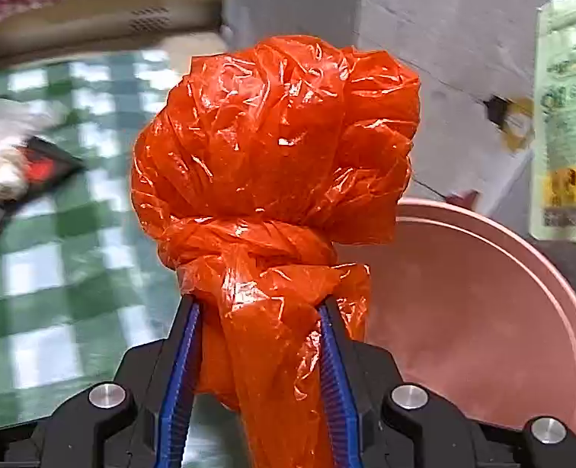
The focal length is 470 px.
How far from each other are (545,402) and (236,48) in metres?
0.954

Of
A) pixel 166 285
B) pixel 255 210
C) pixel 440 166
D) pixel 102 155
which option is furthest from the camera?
pixel 440 166

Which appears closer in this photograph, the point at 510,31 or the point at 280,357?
the point at 280,357

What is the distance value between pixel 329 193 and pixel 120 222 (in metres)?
0.184

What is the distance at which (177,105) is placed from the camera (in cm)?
12.2

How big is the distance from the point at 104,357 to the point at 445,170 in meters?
0.438

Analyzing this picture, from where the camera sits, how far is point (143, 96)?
37.3 cm

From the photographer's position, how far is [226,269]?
0.107 meters

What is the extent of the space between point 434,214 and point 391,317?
0.392 feet

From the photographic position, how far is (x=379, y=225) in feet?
0.441

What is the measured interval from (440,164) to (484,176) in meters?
0.064

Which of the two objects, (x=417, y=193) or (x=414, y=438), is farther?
(x=417, y=193)

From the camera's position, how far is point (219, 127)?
0.378ft

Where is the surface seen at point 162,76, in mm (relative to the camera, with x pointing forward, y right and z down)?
(400, -114, -143)

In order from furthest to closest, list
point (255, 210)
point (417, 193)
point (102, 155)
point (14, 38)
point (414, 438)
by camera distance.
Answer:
point (14, 38) > point (417, 193) > point (102, 155) > point (255, 210) > point (414, 438)

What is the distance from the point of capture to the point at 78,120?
335 millimetres

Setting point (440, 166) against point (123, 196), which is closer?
point (123, 196)

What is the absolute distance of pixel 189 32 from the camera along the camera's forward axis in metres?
1.172

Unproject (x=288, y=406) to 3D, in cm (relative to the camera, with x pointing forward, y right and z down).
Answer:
(10.1, 0.0, 3.9)

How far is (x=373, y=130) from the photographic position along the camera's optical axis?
118 mm

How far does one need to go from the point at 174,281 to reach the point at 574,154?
0.681 feet

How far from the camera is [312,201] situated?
0.124 m

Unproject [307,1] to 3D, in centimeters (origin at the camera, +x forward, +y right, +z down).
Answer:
(67.8, 3.4, -36.5)
